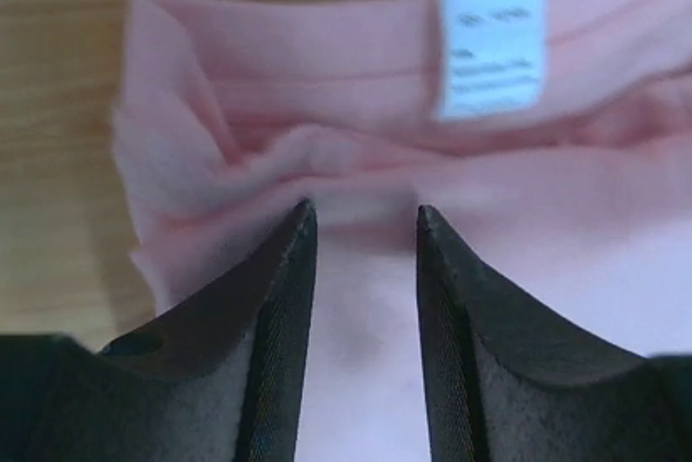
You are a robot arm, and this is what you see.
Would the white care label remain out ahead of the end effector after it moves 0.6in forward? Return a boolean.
true
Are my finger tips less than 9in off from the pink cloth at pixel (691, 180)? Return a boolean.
true
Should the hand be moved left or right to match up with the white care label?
right
